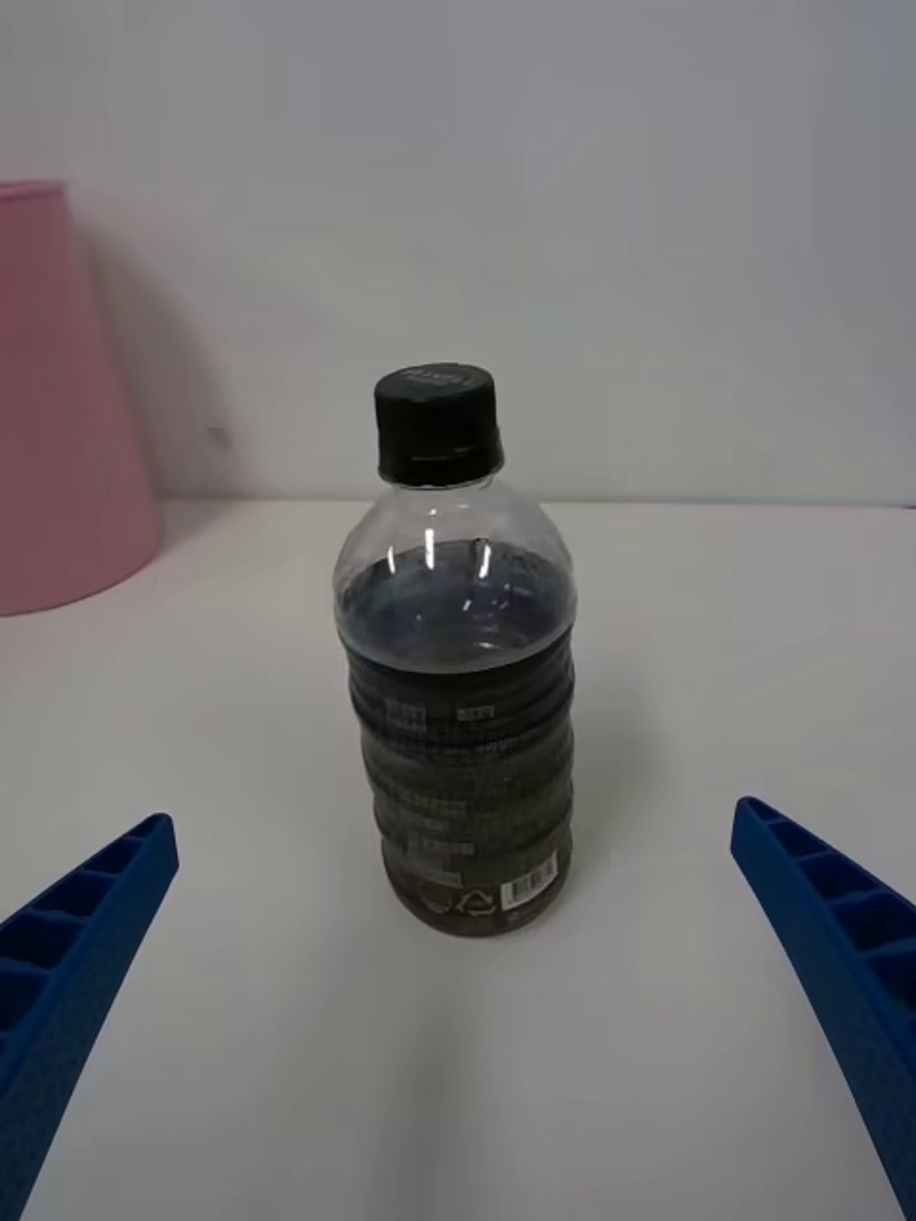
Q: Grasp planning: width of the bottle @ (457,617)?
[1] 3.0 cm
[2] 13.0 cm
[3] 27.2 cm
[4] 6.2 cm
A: 4
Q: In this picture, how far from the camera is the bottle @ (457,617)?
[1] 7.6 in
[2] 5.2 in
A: 1
